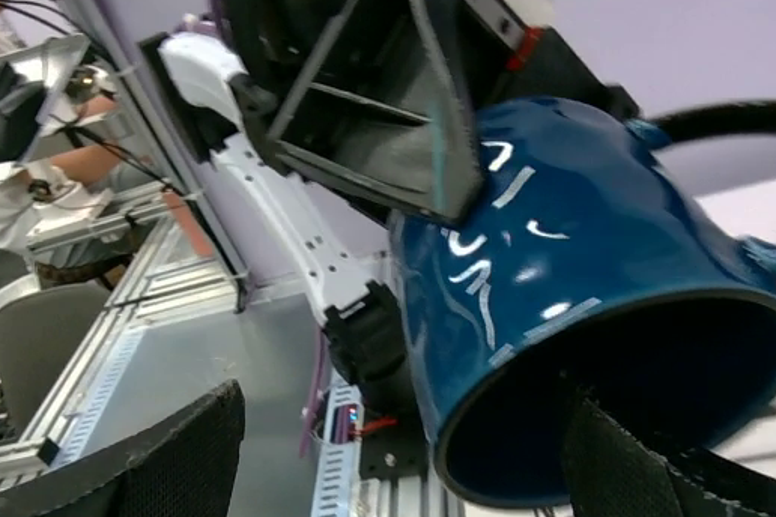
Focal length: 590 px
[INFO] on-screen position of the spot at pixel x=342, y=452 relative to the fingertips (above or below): below
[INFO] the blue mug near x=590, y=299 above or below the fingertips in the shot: above
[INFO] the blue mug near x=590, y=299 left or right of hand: right
